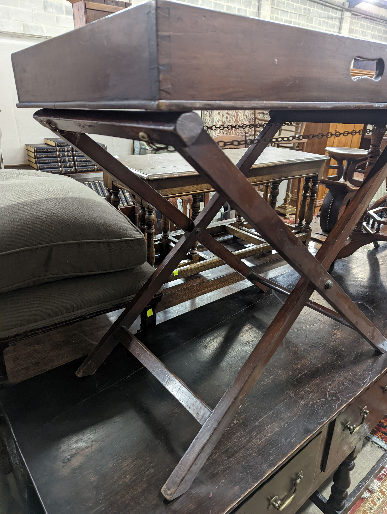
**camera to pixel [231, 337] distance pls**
It's about 109.9 centimeters away.

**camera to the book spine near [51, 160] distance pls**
It's about 214.1 centimeters away.

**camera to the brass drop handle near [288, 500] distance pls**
It's about 90.3 centimeters away.

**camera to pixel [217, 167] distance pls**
It's about 66.6 centimeters away.

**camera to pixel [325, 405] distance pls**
It's about 92.8 centimeters away.

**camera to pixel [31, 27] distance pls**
It's about 216.9 centimeters away.

